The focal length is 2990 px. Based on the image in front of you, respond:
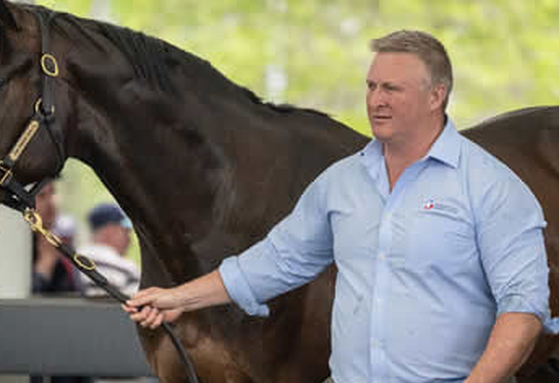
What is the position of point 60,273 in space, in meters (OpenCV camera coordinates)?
(-1.26, 0.47, 17.19)

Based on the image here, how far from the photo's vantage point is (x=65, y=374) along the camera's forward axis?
11.5 metres

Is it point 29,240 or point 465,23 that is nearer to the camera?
point 29,240

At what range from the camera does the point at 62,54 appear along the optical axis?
885cm

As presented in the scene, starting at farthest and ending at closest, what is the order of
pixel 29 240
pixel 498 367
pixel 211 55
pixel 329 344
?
pixel 211 55, pixel 29 240, pixel 329 344, pixel 498 367

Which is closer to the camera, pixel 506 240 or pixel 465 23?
pixel 506 240

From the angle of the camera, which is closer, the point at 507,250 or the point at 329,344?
the point at 507,250

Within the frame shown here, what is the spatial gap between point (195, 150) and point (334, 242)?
75.9 inches

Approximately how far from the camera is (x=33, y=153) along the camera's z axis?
8.66m

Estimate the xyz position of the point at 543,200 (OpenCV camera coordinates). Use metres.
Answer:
(0.89, 0.03, 10.08)

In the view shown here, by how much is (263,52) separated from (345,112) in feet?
6.65

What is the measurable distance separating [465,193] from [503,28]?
3520 centimetres

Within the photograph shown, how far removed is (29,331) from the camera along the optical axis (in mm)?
11553

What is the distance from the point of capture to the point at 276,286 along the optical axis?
24.7ft

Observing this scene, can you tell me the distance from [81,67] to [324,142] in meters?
0.86

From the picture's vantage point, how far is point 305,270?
7.48 m

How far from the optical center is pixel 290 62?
4208cm

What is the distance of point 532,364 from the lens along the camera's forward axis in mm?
9630

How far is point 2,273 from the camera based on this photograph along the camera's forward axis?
1247 centimetres

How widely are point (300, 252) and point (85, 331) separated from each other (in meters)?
4.17

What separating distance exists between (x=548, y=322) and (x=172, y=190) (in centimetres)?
234

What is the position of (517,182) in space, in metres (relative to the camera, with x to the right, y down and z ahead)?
(0.55, -0.02, 6.92)

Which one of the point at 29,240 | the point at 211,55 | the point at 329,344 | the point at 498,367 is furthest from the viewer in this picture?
the point at 211,55
